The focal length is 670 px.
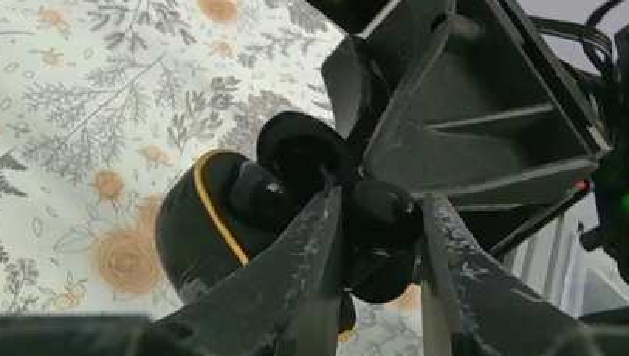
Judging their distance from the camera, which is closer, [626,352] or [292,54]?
[626,352]

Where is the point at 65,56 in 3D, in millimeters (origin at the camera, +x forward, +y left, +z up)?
(498, 178, 89)

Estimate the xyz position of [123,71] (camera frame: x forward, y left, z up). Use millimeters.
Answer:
(519, 143, 81)

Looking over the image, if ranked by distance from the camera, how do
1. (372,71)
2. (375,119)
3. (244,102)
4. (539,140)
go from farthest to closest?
(244,102), (372,71), (375,119), (539,140)

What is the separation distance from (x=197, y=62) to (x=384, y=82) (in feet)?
1.133

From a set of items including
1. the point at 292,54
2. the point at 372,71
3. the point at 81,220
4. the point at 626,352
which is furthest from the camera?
the point at 292,54

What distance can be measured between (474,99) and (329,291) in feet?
0.349

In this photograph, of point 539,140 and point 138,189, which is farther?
point 138,189

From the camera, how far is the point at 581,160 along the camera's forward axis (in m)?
0.189

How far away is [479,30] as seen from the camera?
0.707ft

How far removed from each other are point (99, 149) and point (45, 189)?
50 mm

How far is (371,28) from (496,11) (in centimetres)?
7.8

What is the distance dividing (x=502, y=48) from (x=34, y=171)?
1.073ft

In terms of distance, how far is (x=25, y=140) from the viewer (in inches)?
17.52

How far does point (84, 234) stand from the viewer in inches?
16.96

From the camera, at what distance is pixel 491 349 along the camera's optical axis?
0.224ft

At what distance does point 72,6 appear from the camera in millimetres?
528

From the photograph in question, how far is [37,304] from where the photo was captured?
394 mm

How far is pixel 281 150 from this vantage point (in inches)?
6.41

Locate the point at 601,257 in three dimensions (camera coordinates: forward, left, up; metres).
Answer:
(0.737, -0.329, -0.092)

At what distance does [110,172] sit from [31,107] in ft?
0.219

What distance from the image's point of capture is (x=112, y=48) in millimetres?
525
